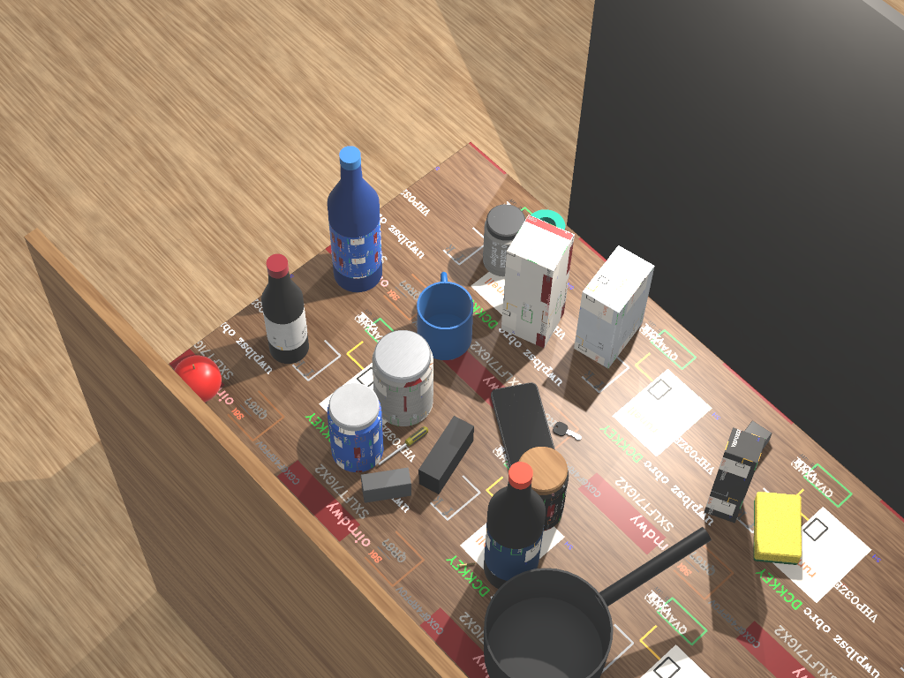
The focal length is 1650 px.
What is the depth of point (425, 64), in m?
3.67
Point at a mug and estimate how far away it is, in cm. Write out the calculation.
Location: (445, 319)
Endpoints: (444, 272), (444, 359)
Apparent size = 359 - 272 = 87 px
True size ≈ 13.1 cm
Depth = focal length × true size / apparent size = 1650 × 13.1 / 87 = 248.4 cm
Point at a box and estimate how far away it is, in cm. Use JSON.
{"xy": [734, 475], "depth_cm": 224.1}
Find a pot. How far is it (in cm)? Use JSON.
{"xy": [562, 619], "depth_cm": 227.6}
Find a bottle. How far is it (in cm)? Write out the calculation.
Location: (514, 528)
Endpoints: (486, 523), (542, 527)
Apparent size = √((542 - 486)² + (527 - 523)²) = 56 px
True size ≈ 7.3 cm
Depth = focal length × true size / apparent size = 1650 × 7.3 / 56 = 215.1 cm
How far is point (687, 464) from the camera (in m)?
2.40
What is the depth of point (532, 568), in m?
2.26
